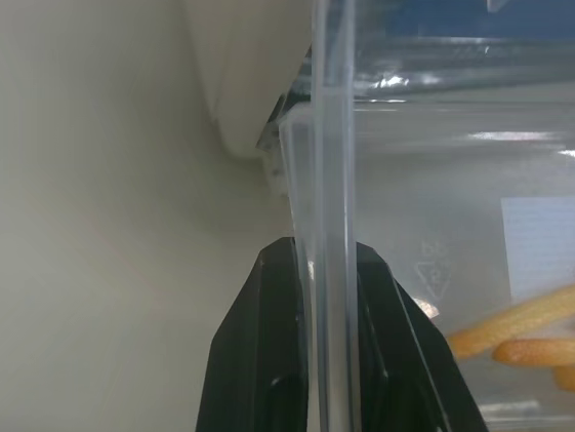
distance camera the surface at (357,265)
Answer in cm. A rough figure will do. Leave out the unit.
7
What's the spatial distance between the surface at (215,374) and the surface at (393,338)? Answer in cm. A rough figure will do. Leave out the unit.
3
How far does the camera sit from the surface at (348,328)? Answer in cm. A rough figure will do. Leave out the unit.
7
For this image, is the surface at (215,374) less than 3 cm away from the camera? Write 1 for yes and 0 for no.
0
Compute the norm of the vector from the surface at (230,349) to the surface at (372,317). Answer in cm. A rough figure will do. Leave out the unit.
2
What depth does the camera see the surface at (272,286) at? Answer in cm. A rough figure will do. Leave out the unit.
7
how far away is the surface at (230,349) from the camera in this shot
Answer in cm. A rough figure will do. Leave out the unit.
6
